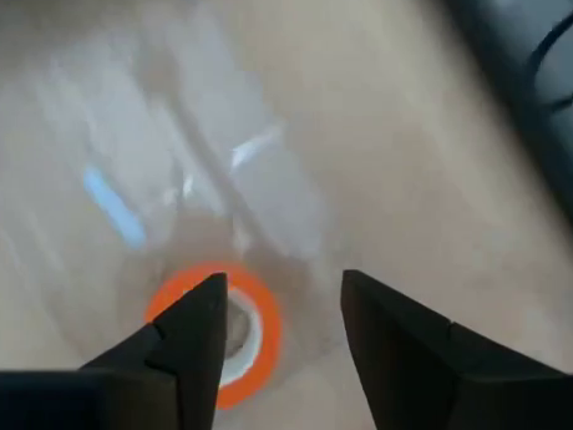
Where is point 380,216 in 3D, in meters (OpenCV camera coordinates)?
(0.049, 0.001, 0.217)

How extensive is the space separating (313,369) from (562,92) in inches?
8.08

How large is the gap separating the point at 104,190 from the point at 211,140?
5.9 centimetres

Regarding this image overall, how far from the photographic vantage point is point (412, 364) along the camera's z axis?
2.82 inches

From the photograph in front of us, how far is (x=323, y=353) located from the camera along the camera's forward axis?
0.207 metres

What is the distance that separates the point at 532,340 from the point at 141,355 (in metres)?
0.234

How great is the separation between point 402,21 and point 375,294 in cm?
18.8

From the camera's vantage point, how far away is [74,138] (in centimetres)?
18.8

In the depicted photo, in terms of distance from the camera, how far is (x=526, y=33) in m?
0.238

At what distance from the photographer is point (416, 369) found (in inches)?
2.77

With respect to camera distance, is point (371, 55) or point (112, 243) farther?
point (371, 55)

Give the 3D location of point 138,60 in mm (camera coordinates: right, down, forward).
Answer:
(-75, -78, 196)

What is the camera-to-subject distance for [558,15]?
24.3 centimetres

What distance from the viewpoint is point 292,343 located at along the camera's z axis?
20.5 centimetres

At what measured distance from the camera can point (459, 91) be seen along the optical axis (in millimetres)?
230

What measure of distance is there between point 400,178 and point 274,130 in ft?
0.235

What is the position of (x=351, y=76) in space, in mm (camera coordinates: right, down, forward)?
(34, -74, 219)

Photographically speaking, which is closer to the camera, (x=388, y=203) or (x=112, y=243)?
(x=112, y=243)

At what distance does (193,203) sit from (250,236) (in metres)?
0.033

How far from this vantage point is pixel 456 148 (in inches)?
8.97
